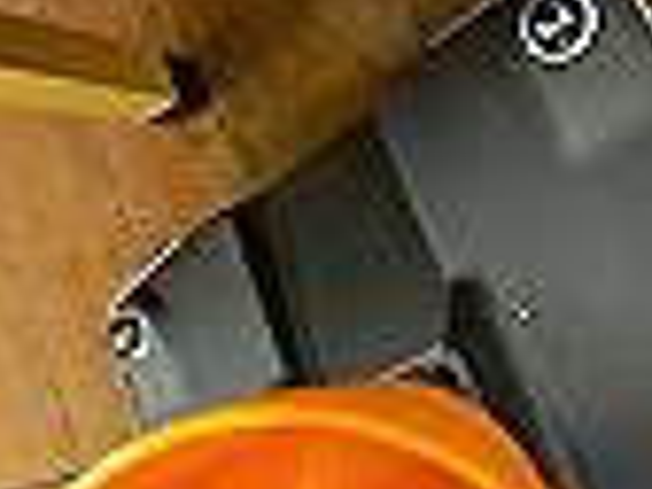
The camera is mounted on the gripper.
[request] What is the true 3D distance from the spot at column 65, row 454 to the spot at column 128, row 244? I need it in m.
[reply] 0.433m.
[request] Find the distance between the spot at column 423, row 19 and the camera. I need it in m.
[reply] 0.857m.
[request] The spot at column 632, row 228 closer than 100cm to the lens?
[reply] Yes.
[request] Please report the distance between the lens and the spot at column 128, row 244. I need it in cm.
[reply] 121.4cm.
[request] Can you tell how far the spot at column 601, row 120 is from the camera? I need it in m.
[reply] 0.456m.
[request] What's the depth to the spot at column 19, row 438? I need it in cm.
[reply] 144.5cm.
